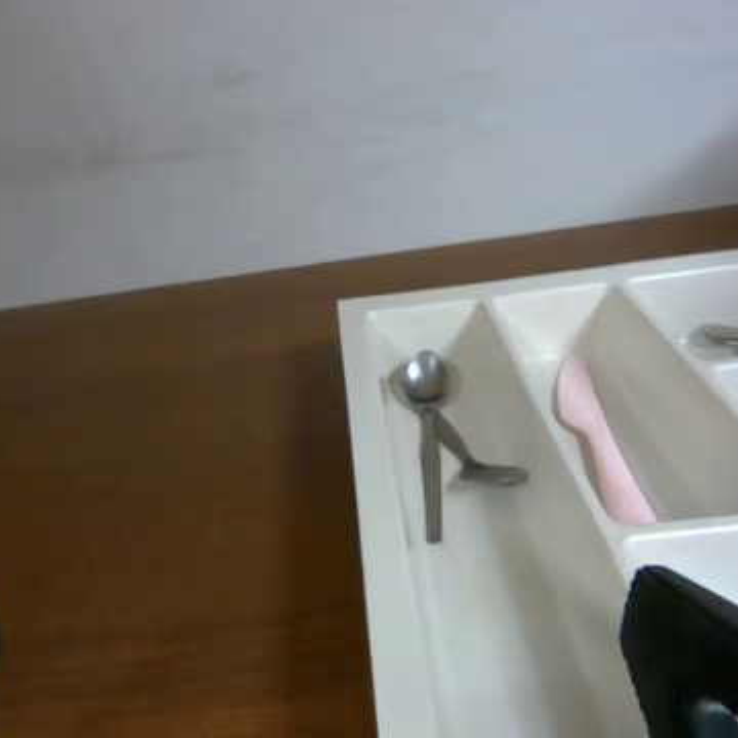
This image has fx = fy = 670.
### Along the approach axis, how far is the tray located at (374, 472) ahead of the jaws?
Around 182 millimeters

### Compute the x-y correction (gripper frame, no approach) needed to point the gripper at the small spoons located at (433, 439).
Right: 70 millimeters, down: 135 millimeters

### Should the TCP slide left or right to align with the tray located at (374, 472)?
Right

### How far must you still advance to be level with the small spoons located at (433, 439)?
Around 260 millimeters

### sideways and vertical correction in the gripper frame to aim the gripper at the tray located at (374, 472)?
Right: 28 millimeters, down: 103 millimeters

